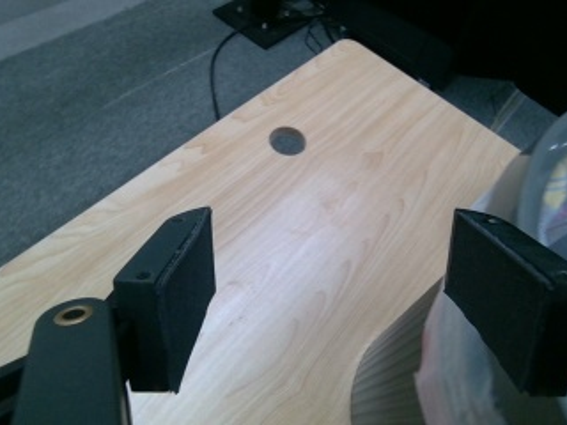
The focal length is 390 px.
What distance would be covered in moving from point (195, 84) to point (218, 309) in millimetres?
1167

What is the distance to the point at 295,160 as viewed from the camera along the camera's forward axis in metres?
0.498

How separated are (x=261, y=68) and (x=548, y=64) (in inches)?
37.17

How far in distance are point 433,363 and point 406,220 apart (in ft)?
1.072

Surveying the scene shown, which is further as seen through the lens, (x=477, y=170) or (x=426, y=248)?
(x=477, y=170)

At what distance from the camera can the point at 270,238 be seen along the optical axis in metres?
0.438

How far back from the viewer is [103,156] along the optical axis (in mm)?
1186

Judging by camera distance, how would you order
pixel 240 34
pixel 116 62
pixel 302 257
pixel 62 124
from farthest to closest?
pixel 240 34 > pixel 116 62 > pixel 62 124 > pixel 302 257

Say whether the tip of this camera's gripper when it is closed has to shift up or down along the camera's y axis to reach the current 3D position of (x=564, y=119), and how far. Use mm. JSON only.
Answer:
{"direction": "up", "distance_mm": 47}

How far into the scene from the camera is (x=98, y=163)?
1.172 m

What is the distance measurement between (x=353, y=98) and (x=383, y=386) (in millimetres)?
425

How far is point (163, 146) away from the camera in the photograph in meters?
1.233

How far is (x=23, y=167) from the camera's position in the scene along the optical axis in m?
1.139

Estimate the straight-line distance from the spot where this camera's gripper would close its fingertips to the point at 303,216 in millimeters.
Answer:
344

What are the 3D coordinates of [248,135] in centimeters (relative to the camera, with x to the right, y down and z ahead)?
(-4.5, -10.2, 51.1)

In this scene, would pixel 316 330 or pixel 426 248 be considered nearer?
pixel 316 330

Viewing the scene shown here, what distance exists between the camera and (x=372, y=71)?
1.988ft

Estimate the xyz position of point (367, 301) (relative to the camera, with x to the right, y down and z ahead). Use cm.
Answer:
(9.1, 9.7, 41.3)

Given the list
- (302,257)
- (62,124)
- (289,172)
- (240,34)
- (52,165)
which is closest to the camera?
(302,257)

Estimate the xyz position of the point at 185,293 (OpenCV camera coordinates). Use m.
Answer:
(-0.021, 0.017, 0.083)

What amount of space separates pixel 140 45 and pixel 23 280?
1.310 metres

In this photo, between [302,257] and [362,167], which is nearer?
[302,257]

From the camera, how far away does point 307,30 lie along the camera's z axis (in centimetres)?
162.3

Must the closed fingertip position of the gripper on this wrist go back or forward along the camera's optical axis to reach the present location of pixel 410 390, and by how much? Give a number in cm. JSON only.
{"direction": "forward", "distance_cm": 10.6}

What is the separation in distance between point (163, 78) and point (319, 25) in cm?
71.8

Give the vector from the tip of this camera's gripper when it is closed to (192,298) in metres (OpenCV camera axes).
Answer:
(-0.034, 0.012, -0.026)

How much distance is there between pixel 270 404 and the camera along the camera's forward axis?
35.2cm
